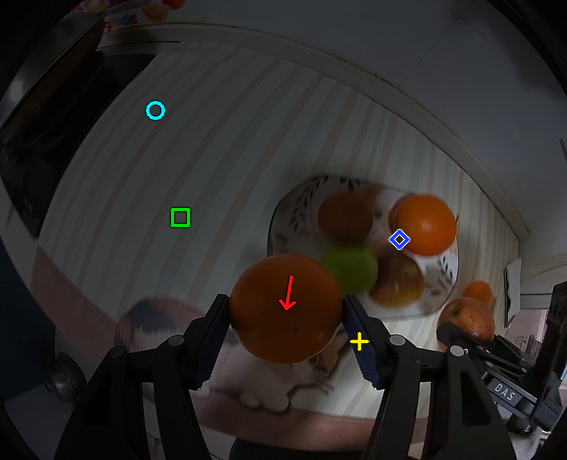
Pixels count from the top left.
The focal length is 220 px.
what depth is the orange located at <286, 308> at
Around 9.6 centimetres.

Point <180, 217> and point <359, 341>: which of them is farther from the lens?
Point <180, 217>.

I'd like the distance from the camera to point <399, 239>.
Around 22.5 centimetres.

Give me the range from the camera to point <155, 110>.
Around 23.7 centimetres.

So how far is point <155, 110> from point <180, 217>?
Around 18.1 centimetres.

